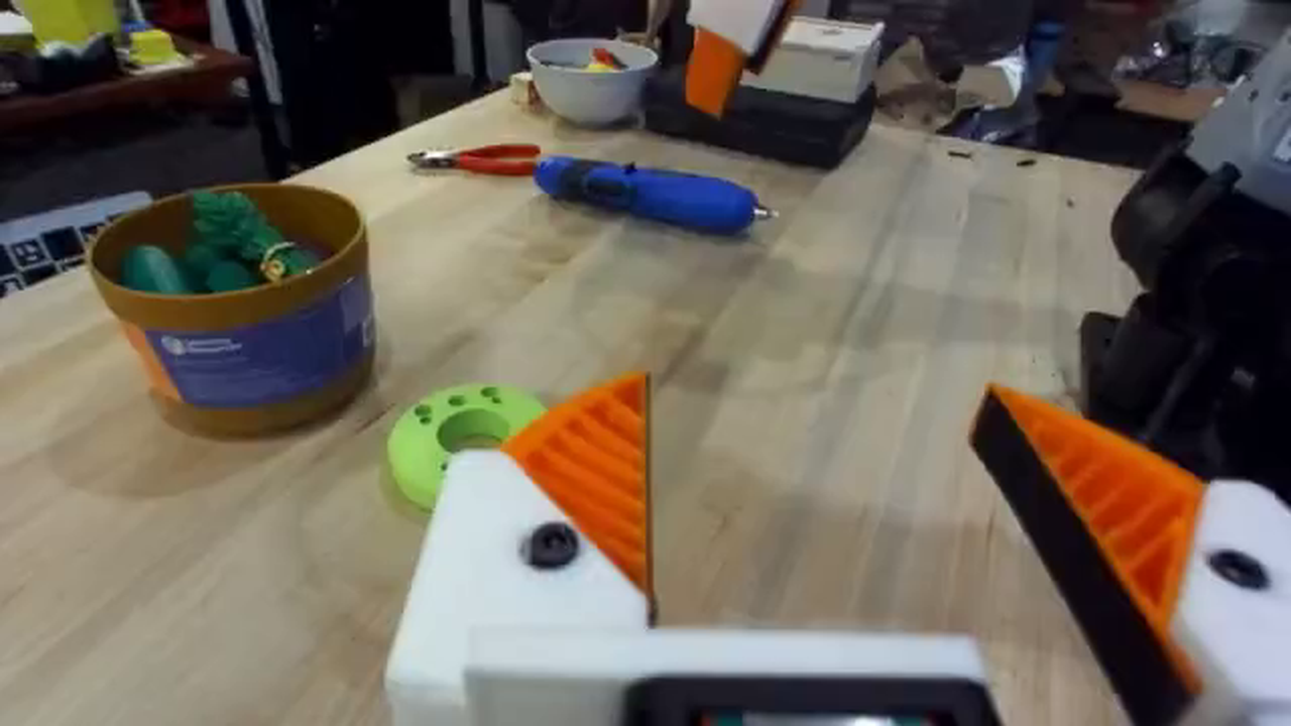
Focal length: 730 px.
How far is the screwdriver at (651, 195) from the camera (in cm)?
61.5
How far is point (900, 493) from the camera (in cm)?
40.1
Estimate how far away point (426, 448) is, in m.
0.384
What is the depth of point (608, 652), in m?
0.101
